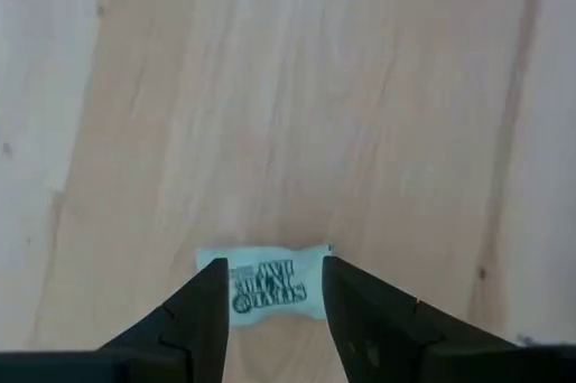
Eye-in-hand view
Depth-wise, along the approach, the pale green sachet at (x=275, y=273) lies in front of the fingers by 4.3 centimeters.
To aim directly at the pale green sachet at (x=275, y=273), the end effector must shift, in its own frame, down.
